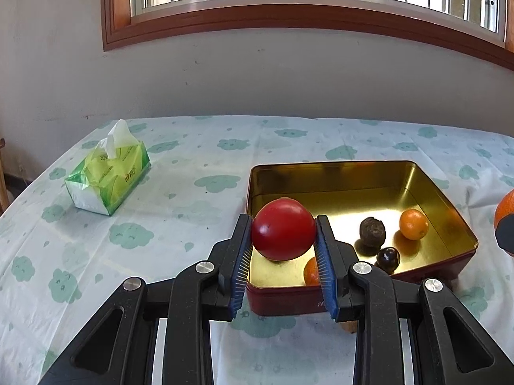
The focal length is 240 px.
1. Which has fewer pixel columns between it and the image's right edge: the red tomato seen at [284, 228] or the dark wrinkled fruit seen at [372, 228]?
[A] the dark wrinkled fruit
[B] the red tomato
A
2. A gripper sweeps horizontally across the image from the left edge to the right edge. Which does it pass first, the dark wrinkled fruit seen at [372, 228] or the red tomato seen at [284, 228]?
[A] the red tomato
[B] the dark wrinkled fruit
A
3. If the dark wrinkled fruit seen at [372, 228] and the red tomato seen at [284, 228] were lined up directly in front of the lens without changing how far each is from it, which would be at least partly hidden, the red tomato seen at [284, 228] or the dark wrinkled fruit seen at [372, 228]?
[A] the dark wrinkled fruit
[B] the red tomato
A
